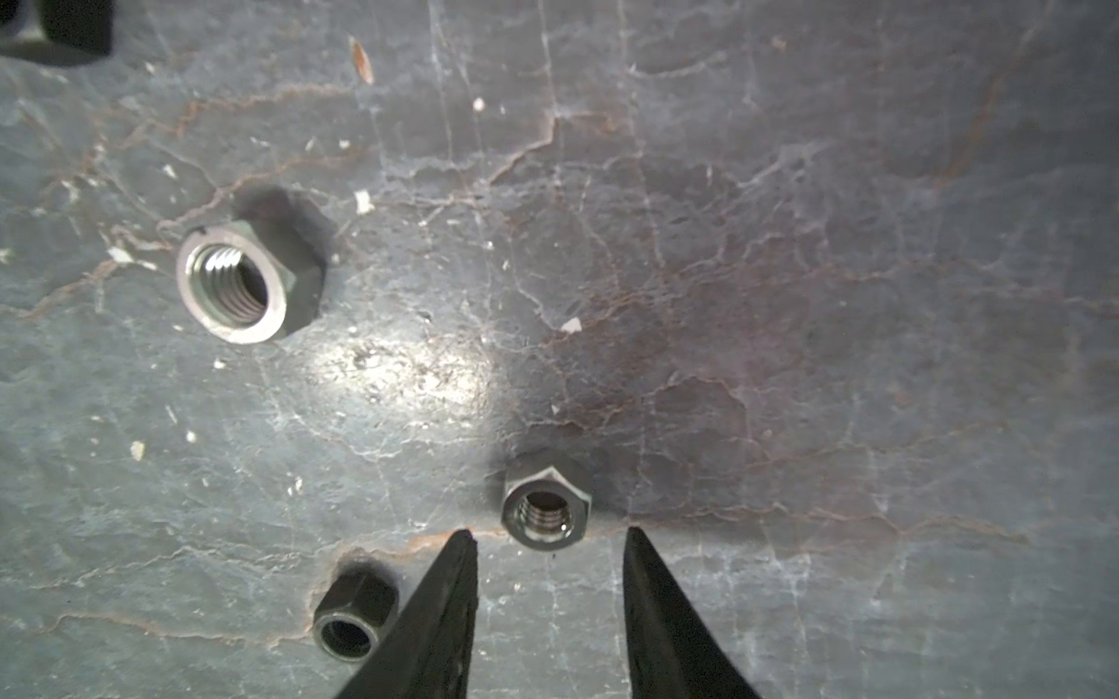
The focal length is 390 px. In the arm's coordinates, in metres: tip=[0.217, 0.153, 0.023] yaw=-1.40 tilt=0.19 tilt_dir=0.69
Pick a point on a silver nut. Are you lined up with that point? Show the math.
Silver nut: at (546, 505)
Going straight down, the gripper lands at: (548, 537)
Error right in the image ≈ -0.001 m
Error up in the image ≈ 0.005 m
Image right, in the arm's axes = (cos(yaw), sin(yaw)) = (cos(-1.40), sin(-1.40)) = (0.170, -0.985)
Image up, in the arm's axes = (-sin(yaw), cos(yaw)) = (0.985, 0.170)
Move = error right × image right + error up × image up = -0.001 × (0.170, -0.985) + 0.005 × (0.985, 0.170) = (0.005, 0.002) m
Target = tip + move = (0.217, 0.153) + (0.005, 0.002) = (0.222, 0.155) m
Distance to move = √(0.005² + 0.002²) = 0.005 m
Lined up (within 0.02 m)? 0.005 < 0.02, so yes
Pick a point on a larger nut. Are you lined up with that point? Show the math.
Larger nut: at (248, 281)
Going straight down, the gripper lands at: (548, 537)
Error right in the image ≈ -0.073 m
Error up in the image ≈ 0.060 m
Image right, in the arm's axes = (cos(yaw), sin(yaw)) = (cos(-1.40), sin(-1.40)) = (0.170, -0.985)
Image up, in the arm's axes = (-sin(yaw), cos(yaw)) = (0.985, 0.170)
Move = error right × image right + error up × image up = -0.073 × (0.170, -0.985) + 0.060 × (0.985, 0.170) = (0.047, 0.082) m
Target = tip + move = (0.217, 0.153) + (0.047, 0.082) = (0.264, 0.235) m
Distance to move = √(0.047² + 0.082²) = 0.095 m
Lined up (within 0.02 m)? 0.095 ≥ 0.02, so no
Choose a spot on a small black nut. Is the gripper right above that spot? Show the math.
Small black nut: at (354, 618)
Going straight down, the gripper lands at: (548, 537)
Error right in the image ≈ -0.055 m
Error up in the image ≈ -0.028 m
Image right, in the arm's axes = (cos(yaw), sin(yaw)) = (cos(-1.40), sin(-1.40)) = (0.170, -0.985)
Image up, in the arm's axes = (-sin(yaw), cos(yaw)) = (0.985, 0.170)
Move = error right × image right + error up × image up = -0.055 × (0.170, -0.985) + (-0.028) × (0.985, 0.170) = (-0.037, 0.049) m
Target = tip + move = (0.217, 0.153) + (-0.037, 0.049) = (0.180, 0.202) m
Distance to move = √((-0.037)² + 0.049²) = 0.061 m
Lined up (within 0.02 m)? 0.061 ≥ 0.02, so no
